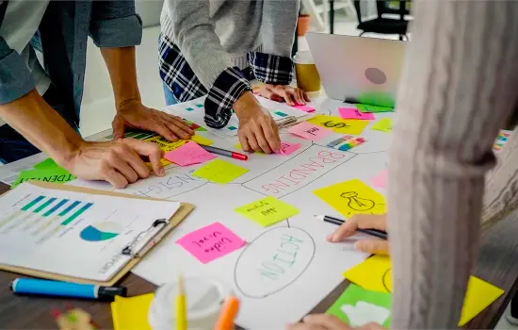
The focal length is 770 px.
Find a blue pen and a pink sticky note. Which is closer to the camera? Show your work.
Blue pen: pixel (66, 289), depth ~ 92.3 cm
Pink sticky note: pixel (211, 242), depth ~ 101.5 cm
Depths: 92.3 < 101.5
Closer to the camera: blue pen
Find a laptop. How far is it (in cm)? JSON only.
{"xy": [358, 67], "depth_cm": 149.7}
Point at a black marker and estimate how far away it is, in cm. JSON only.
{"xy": [359, 230], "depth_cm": 101.5}
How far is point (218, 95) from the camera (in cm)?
143.6
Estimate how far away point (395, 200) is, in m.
0.723
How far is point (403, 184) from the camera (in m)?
0.711
